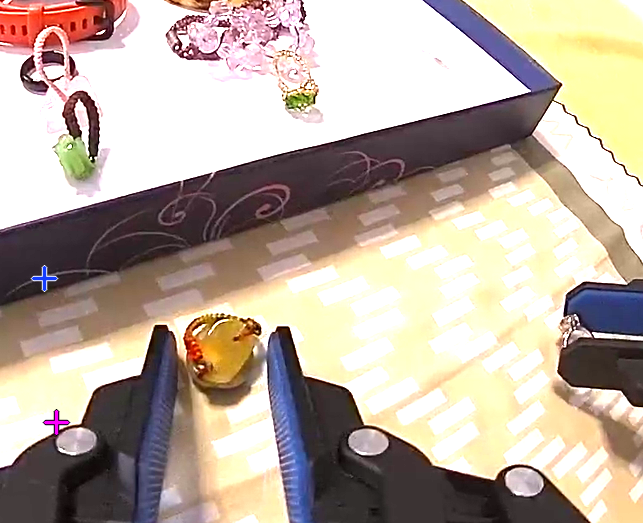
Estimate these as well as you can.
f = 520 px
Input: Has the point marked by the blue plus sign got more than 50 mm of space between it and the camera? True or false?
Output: True
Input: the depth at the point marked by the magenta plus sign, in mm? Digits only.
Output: 109
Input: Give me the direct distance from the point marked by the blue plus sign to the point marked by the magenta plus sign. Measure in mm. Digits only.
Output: 38
